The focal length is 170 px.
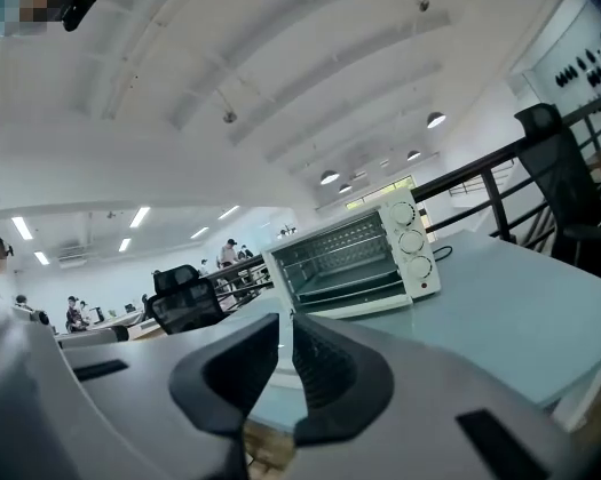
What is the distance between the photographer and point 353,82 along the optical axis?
8.988 ft

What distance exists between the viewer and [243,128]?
3142 millimetres

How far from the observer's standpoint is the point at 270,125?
3332mm

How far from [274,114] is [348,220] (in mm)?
3686

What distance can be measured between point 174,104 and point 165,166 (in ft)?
3.37

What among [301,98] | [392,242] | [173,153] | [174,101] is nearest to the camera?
[392,242]

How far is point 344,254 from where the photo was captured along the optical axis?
2.199 ft

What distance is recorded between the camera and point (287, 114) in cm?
320.3

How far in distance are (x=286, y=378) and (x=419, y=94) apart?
5669mm

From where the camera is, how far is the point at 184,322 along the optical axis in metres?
0.98

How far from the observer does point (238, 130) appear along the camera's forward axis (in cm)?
314.6

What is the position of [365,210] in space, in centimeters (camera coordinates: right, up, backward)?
(14.8, 6.4, -37.9)

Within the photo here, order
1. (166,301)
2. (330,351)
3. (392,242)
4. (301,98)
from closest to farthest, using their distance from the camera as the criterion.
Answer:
(330,351)
(392,242)
(166,301)
(301,98)

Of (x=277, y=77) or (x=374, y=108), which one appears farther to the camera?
(x=374, y=108)

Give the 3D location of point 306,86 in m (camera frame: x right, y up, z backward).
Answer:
(0.174, 2.906, -2.597)

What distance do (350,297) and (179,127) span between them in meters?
3.61

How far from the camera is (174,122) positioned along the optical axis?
7.057 feet

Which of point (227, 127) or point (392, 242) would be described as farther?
point (227, 127)

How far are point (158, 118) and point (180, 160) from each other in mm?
824

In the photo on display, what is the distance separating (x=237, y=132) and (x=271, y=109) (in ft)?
2.92

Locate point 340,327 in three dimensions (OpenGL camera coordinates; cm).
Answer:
(2.2, -4.6, -8.7)

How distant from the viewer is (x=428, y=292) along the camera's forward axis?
0.35 metres
